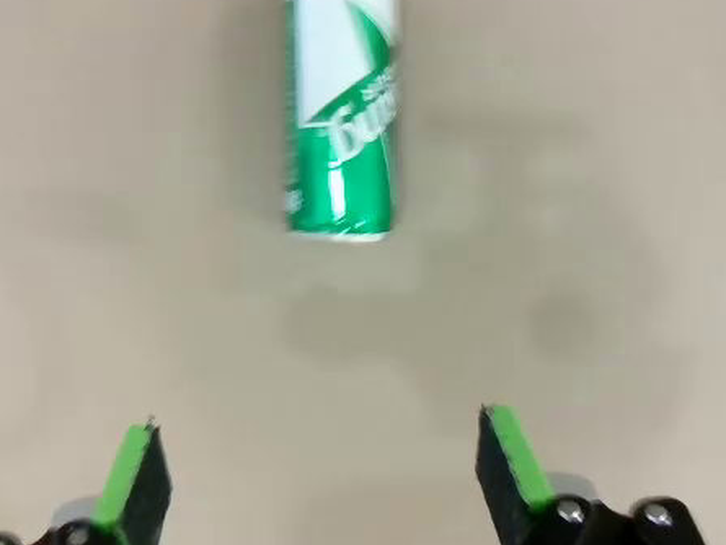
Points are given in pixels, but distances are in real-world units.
Euclidean point (x=237, y=252)–point (x=372, y=106)	0.110 m
the can at (x=341, y=88) camera depth	0.238 m
sensor-to-point (x=446, y=136) distance	0.291 m
camera-to-point (x=372, y=106) distance	0.244 m
camera-to-point (x=594, y=390) distance	0.315 m
depth to point (x=345, y=491)	0.329 m
